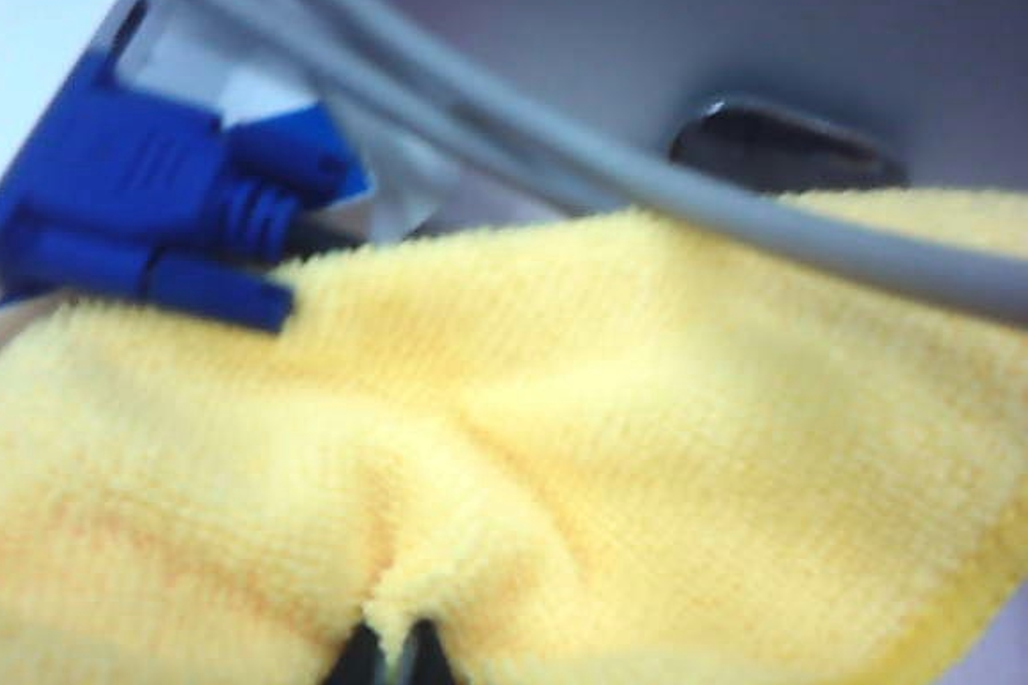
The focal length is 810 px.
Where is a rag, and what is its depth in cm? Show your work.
Position in the image: (602, 423)
Endpoints: (462, 233), (462, 684)
Span in pixels = 684 - 233 = 451 px
True span ≈ 5.3 cm
Depth = focal length · true span / span in pixels = 810 · 5.3 / 451 = 9.5 cm
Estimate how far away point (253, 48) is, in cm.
12.4
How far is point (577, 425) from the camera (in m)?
0.099
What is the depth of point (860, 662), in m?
0.094
